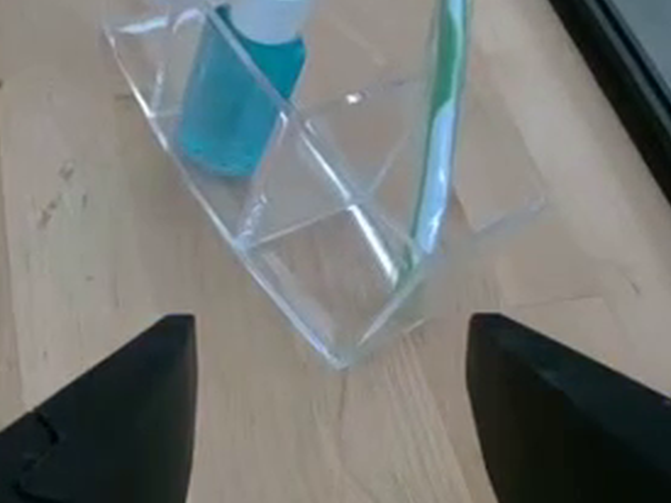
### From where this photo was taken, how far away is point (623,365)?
0.327 meters

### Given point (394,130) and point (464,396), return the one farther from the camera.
point (394,130)

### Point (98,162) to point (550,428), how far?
0.242 meters

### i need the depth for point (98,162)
0.293 meters

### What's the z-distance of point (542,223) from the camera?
0.354 meters

